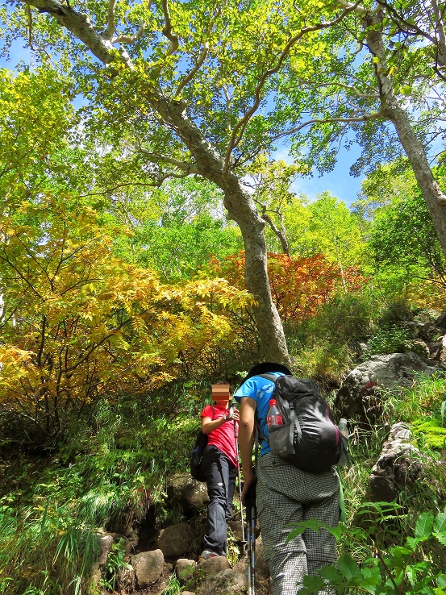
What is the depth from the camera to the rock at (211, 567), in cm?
284.8
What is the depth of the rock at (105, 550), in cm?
308.6
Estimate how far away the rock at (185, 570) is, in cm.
294.9
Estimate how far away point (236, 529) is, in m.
3.549
